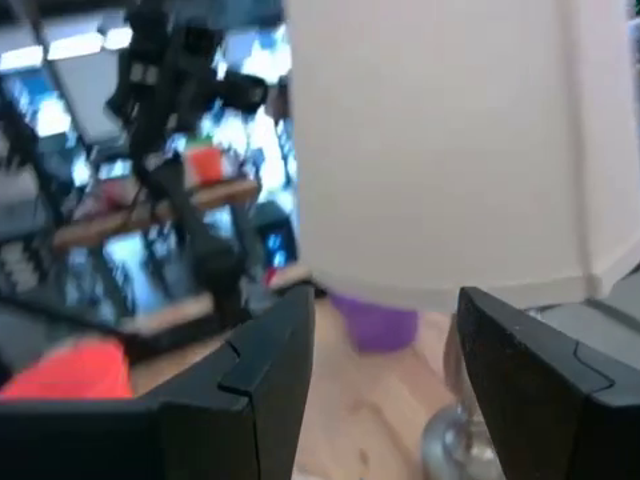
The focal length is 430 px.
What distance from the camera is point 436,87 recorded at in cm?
20.5

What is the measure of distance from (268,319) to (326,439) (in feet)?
1.465

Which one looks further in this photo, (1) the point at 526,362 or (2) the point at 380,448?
(2) the point at 380,448

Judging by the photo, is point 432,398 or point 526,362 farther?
point 432,398

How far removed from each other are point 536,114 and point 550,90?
1.1 cm

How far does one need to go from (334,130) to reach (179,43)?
0.343 m

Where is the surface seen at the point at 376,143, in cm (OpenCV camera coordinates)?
(3.0, -5.1, 22.7)

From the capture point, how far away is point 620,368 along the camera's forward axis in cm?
6.2

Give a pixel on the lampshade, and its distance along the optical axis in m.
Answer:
[467,147], 0.201 m

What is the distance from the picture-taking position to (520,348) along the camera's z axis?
71 millimetres

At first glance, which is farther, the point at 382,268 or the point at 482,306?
the point at 382,268

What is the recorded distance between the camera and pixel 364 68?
8.88 inches

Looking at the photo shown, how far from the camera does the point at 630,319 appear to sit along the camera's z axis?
176.3 cm

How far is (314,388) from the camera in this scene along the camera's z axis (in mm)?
553

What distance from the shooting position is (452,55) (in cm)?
19.9

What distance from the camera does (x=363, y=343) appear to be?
59.8 centimetres

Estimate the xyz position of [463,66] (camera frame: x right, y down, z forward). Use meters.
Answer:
(0.067, -0.082, 0.197)

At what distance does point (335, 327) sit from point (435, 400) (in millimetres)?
200

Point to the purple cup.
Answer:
(372, 320)
